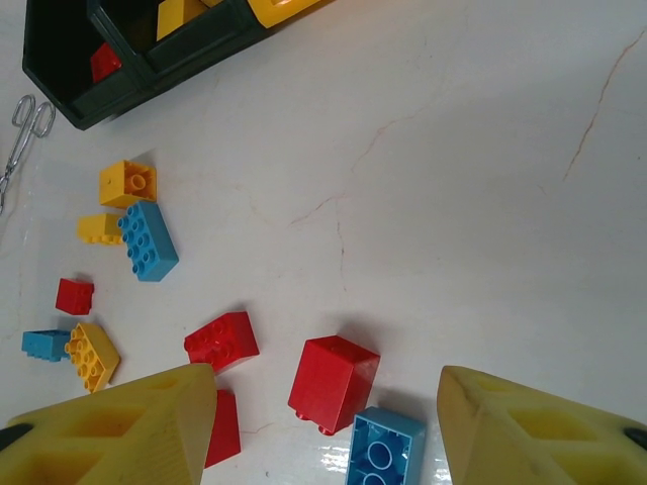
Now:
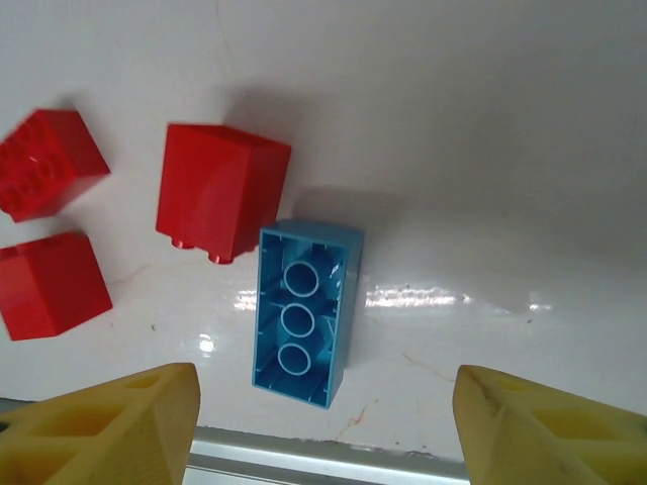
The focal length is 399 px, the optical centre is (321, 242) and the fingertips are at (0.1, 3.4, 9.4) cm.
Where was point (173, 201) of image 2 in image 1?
[302, 387]
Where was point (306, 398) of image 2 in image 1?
out of view
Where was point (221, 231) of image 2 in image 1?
[330, 412]
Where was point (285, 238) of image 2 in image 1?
[371, 424]
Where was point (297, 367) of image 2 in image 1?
out of view
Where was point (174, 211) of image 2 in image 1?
[301, 393]
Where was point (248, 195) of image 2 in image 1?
[349, 391]
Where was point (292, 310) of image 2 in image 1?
[372, 478]
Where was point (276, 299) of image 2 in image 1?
[361, 467]
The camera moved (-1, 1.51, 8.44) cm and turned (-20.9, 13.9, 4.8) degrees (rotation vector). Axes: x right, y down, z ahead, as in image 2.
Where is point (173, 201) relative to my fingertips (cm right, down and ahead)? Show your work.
Same point in image 1: (302, 387)
Lens distortion: small
Without the rotation = (302, 387) rotated by (20.9, -13.9, -4.8) degrees = (211, 243)
Shift in y = 243 - 201 = 42 px
Pixels from centre = 243 - 242 = 1 px
Depth = (focal length · move down - pixels from centre · move ahead) / shift = (399 · 1.51 - 1 · 8.44) / 42 = (602.49 - 8.44) / 42 = 594.05 / 42 = 14.1 cm
Right of the camera = (x - centre x) · depth / focal length = (173 - 321) · 14.1 / 399 = -5.2 cm
Down from the camera = (y - centre y) · depth / focal length = (201 - 242) · 14.1 / 399 = -1.4 cm
Offset = (right, down, depth) - fingertips = (-5.2, -1.4, 14.1) - (0.1, 3.4, 9.4) = (-5.3, -4.8, 4.7) cm
Would closing now pinch that exact spot? no
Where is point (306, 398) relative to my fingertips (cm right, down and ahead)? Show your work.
Same point in image 1: out of view, so can't triangulate
Depth by eye ≈ 14.7 cm
Right of the camera = (x - centre x) · depth / focal length = (306 - 321) · 14.7 / 399 = -0.6 cm
Down from the camera = (y - centre y) · depth / focal length = (398 - 242) · 14.7 / 399 = 5.7 cm
Offset = (right, down, depth) - fingertips = (-0.6, 5.7, 14.7) - (0.1, 3.4, 9.4) = (-0.7, 2.3, 5.3) cm
Would closing now pinch that exact spot? no
